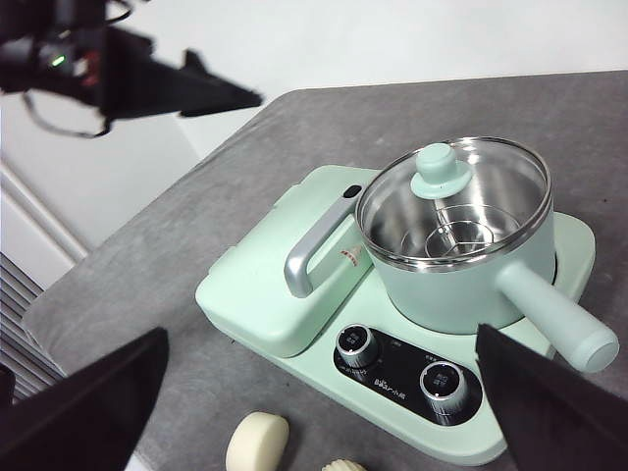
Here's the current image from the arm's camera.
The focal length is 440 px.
estimated depth of the spot at <511, 170>:
15 inches
depth of the spot at <42, 142>:
52 inches
more distant: the spot at <525, 176> or the spot at <341, 230>:
the spot at <341, 230>
nearer of the spot at <567, 379> and the spot at <525, 185>:
the spot at <567, 379>
camera range to the spot at <98, 344>:
25 inches
